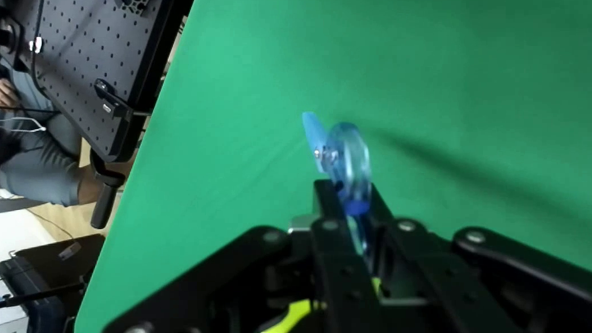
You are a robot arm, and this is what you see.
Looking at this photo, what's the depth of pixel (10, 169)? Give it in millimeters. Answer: 1239
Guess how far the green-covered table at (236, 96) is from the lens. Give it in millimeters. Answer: 451
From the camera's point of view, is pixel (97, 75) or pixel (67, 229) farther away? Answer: pixel (67, 229)
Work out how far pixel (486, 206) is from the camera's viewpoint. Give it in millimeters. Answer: 311
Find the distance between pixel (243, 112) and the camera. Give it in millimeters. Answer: 444
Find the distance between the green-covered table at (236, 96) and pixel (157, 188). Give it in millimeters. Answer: 174
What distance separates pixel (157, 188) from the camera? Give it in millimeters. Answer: 530
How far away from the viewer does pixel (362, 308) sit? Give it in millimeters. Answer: 86
